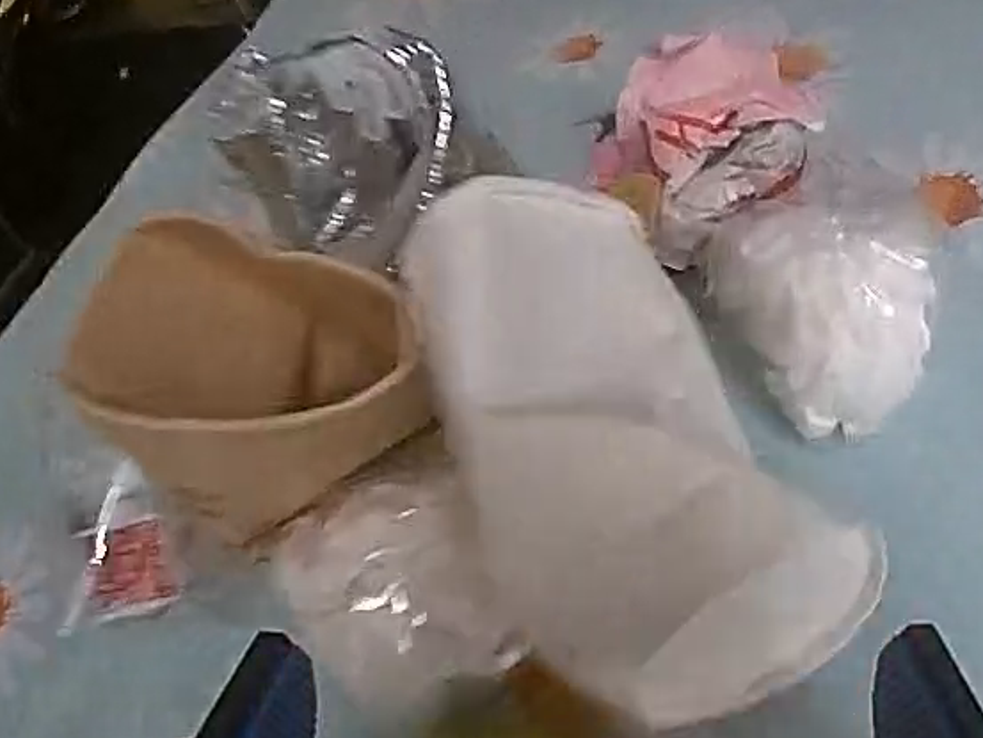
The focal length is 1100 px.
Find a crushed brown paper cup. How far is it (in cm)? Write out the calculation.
Position in the image: (240, 361)
Opposite edges: (207, 534), (292, 251)
Size in pixels = sqrt((292 - 207)^2 + (534 - 251)^2) = 295 px
True size ≈ 5.9 cm
Depth = focal length * true size / size in pixels = 1100 * 5.9 / 295 = 22.0 cm
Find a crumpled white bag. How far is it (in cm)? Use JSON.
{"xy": [829, 308], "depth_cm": 20.7}
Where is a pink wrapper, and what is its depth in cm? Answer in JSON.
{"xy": [713, 86], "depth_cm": 24.4}
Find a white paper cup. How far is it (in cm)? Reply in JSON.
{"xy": [615, 450], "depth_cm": 16.7}
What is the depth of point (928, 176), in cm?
27.0
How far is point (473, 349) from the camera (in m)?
0.176
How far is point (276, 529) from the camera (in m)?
0.213
